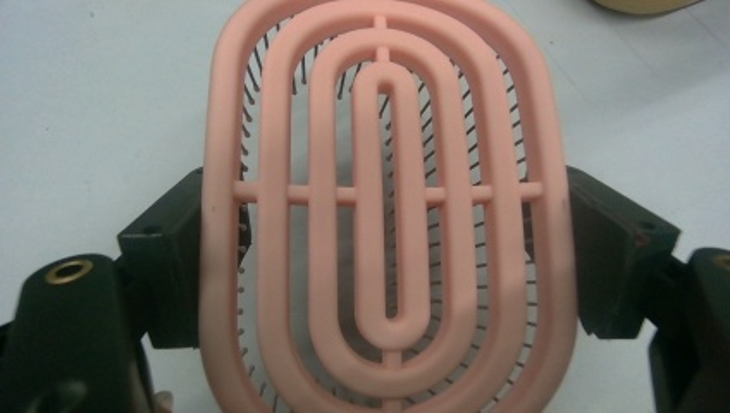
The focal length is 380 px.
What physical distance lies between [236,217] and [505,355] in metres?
0.061

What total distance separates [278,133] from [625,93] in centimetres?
13.9

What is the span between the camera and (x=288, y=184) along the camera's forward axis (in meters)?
0.078

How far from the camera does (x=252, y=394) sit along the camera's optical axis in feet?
0.245

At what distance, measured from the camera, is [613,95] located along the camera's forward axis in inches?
5.66

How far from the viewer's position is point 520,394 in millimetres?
75

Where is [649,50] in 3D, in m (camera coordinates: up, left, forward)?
(0.063, -0.115, 0.149)

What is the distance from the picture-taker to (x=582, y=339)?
11.6cm

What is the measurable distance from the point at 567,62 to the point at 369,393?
5.77 inches

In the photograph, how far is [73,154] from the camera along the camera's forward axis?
0.488 ft

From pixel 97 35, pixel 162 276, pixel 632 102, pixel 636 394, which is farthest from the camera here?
pixel 97 35

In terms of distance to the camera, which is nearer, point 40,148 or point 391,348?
point 391,348

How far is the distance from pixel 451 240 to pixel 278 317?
3.8cm

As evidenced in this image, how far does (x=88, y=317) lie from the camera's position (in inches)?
2.19

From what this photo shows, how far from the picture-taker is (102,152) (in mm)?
148

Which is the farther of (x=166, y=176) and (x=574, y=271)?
(x=166, y=176)

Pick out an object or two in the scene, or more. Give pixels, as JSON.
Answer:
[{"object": "pink brush", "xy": [384, 207]}]

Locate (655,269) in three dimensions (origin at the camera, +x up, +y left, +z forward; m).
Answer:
(-0.012, -0.054, 0.069)
